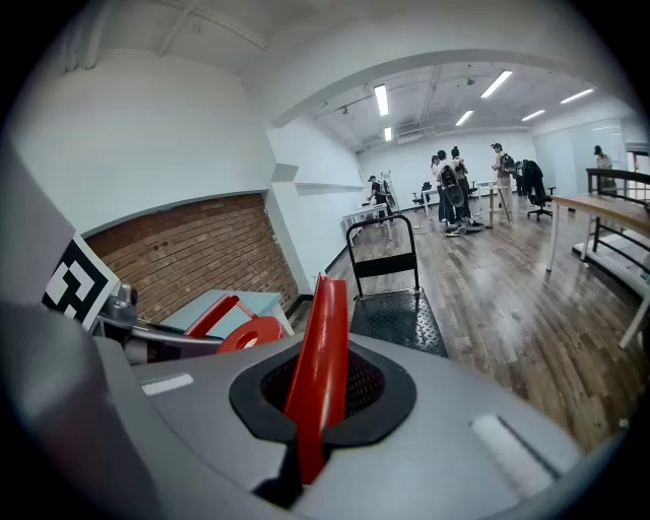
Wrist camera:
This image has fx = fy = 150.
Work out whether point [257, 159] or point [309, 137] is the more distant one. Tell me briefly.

It would be point [309, 137].

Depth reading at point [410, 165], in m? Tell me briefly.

Close to 4.78 m.

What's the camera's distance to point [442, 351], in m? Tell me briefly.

Its depth is about 0.61 m.

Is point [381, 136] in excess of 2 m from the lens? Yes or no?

yes

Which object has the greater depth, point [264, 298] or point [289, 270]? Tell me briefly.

Point [289, 270] is farther.

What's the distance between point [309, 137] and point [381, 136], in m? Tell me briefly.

About 3.82 m, straight-line.

